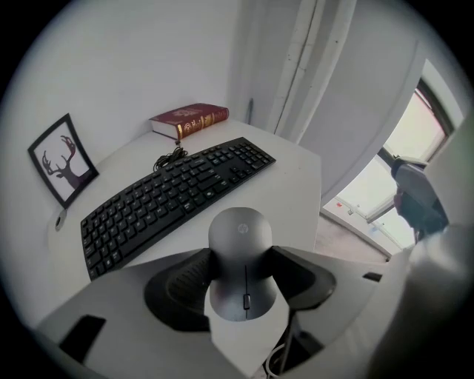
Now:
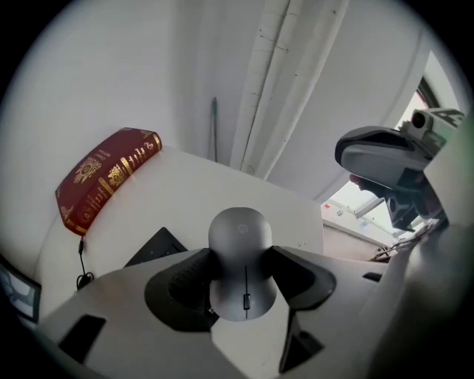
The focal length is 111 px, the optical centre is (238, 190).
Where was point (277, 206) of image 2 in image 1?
[293, 149]
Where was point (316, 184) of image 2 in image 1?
[328, 177]
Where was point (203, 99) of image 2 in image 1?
[244, 98]
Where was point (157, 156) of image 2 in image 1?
[224, 122]
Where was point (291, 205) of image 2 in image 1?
[301, 151]
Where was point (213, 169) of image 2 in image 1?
[259, 131]
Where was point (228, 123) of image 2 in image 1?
[260, 119]
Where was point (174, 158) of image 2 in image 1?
[236, 123]
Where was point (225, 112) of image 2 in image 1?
[259, 111]
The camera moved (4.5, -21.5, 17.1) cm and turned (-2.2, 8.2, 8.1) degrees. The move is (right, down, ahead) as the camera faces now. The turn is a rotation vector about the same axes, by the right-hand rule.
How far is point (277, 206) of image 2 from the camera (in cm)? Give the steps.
Match in image 1: (293, 149)
Lens distortion: too large to triangulate
Depth by eye ≈ 20.8 cm
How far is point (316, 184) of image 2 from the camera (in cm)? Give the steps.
Match in image 1: (328, 177)
Lens distortion: too large to triangulate
Depth by eye ≈ 76.8 cm
